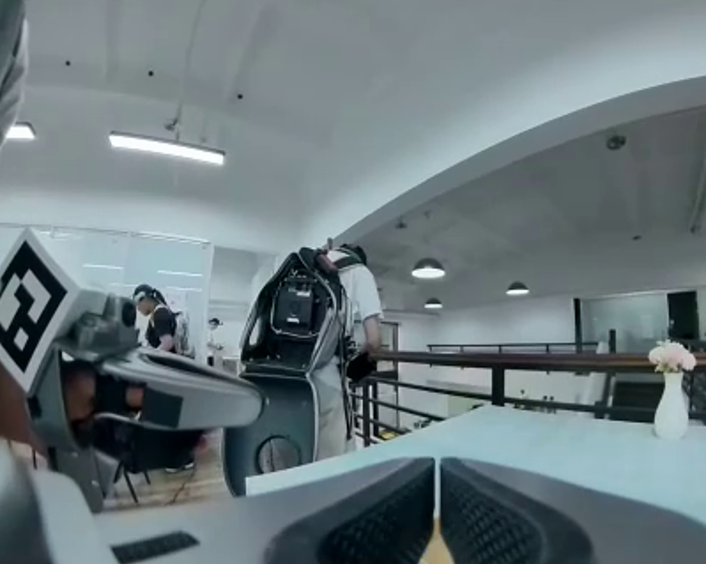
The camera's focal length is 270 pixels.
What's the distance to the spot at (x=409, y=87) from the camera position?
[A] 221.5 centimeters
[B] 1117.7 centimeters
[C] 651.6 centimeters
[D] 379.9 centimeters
[A] 221.5 centimeters
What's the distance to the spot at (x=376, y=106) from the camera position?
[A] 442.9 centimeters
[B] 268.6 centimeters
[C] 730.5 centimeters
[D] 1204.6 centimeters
[B] 268.6 centimeters
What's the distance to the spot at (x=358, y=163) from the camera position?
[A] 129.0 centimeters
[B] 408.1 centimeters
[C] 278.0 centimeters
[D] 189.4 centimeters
[C] 278.0 centimeters
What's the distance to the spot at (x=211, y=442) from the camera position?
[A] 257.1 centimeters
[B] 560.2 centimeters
[A] 257.1 centimeters
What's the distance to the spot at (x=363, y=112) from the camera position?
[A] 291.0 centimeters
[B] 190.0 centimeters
[A] 291.0 centimeters
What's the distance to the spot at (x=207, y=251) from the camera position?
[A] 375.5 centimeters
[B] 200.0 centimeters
[A] 375.5 centimeters
